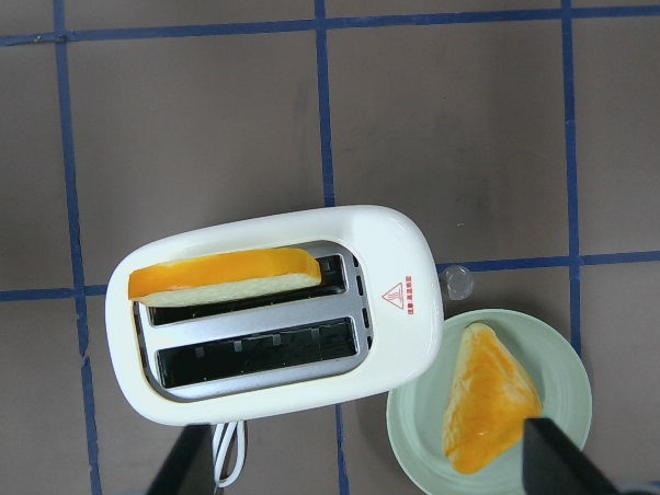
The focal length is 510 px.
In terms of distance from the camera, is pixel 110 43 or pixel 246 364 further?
pixel 110 43

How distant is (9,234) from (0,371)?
0.443 ft

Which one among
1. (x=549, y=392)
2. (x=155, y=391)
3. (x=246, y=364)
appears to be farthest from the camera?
(x=549, y=392)

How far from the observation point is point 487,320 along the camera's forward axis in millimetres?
496

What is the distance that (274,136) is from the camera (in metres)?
0.486

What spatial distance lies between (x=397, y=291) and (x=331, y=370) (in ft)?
0.224

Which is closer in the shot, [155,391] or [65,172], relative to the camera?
[155,391]

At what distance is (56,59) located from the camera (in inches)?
18.62

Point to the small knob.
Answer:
(456,279)

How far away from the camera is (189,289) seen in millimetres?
260

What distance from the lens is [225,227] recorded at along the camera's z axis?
339 mm

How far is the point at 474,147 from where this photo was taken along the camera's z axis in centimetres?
49.5

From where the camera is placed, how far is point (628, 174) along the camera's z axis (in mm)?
502

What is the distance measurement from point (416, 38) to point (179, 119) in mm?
239

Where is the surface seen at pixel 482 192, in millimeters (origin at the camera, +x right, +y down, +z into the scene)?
(151, -55, 498)

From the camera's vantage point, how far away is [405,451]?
1.631 feet

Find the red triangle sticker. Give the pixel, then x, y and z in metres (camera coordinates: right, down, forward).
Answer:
[394, 296], at (0.042, 0.032, 0.333)

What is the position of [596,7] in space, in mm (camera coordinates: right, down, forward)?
(260, -235, 489)

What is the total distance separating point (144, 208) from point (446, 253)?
0.297 metres
